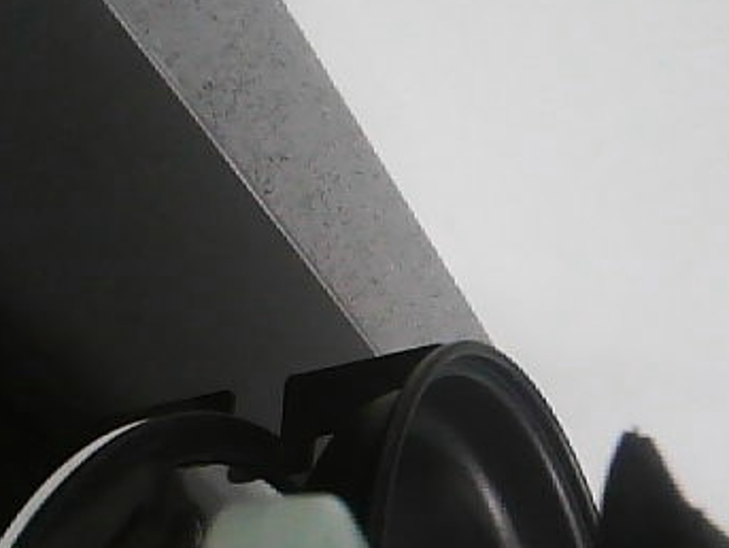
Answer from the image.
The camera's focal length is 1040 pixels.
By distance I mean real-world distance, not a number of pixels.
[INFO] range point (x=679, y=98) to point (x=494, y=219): 10.2 cm.
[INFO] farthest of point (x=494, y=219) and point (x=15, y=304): Point (x=494, y=219).
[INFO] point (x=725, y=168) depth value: 43.7 cm.
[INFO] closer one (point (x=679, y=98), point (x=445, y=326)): Point (x=679, y=98).
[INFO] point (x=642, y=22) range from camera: 39.0 cm.
